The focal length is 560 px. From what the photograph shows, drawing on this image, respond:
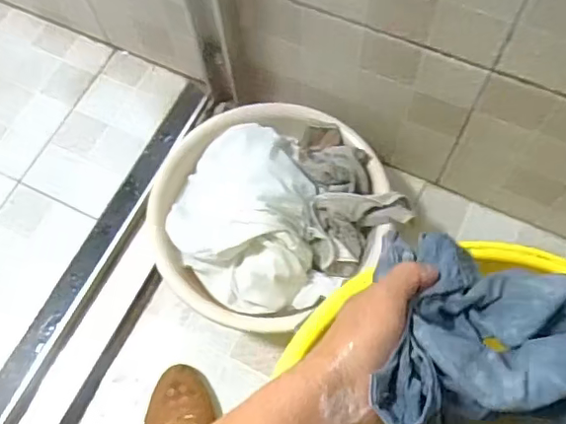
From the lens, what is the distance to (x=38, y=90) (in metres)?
0.924

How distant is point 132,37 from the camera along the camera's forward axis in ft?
2.935

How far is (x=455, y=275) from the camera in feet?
1.292

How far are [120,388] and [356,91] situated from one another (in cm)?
51.4

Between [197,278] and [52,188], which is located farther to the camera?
[52,188]

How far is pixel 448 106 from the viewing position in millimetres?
694

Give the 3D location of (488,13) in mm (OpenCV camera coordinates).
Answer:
(195, -189, 541)

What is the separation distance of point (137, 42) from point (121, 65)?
0.209ft

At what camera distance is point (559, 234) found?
0.815 m

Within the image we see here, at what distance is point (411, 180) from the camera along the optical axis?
86.9 cm

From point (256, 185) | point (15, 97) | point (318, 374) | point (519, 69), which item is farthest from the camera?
point (15, 97)

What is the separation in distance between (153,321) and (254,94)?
0.367 meters

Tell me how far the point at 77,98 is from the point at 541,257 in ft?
2.440

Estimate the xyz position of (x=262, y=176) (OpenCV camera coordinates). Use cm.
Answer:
(-2.7, -4.7, 72.7)

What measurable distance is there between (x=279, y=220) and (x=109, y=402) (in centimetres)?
34.0

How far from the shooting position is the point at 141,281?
79.2 cm

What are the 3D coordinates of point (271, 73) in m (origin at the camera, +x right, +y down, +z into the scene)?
(-0.017, -0.199, 0.809)

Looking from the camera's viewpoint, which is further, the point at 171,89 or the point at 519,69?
the point at 171,89

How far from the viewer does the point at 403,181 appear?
87.3 centimetres

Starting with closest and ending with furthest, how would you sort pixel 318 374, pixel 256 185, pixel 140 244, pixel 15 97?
pixel 318 374, pixel 256 185, pixel 140 244, pixel 15 97

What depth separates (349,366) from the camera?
340 mm

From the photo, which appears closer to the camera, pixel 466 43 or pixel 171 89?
pixel 466 43

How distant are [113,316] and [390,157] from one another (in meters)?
0.464
